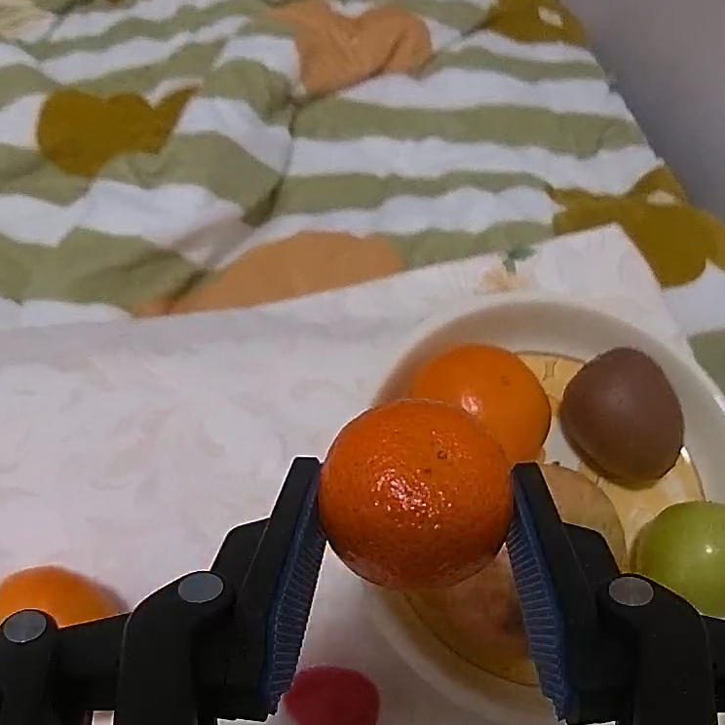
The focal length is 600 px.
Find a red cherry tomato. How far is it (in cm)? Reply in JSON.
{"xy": [332, 705], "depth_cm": 17.9}
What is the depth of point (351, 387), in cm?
27.8
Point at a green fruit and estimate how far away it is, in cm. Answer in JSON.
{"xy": [695, 547], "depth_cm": 21.0}
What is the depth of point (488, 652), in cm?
18.3
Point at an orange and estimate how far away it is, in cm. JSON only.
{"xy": [413, 481], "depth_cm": 9.6}
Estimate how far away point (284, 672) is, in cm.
7.2
